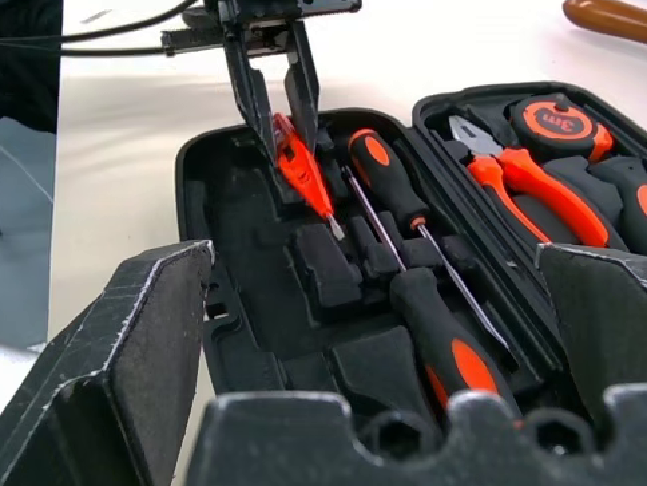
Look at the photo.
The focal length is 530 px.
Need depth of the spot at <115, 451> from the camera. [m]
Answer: 0.064 m
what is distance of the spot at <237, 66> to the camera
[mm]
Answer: 280 mm
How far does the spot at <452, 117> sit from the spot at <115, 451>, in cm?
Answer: 32.6 cm
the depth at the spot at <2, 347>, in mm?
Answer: 405 mm
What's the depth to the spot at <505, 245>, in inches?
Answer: 10.2 in
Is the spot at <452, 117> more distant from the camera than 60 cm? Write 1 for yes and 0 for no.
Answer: 0
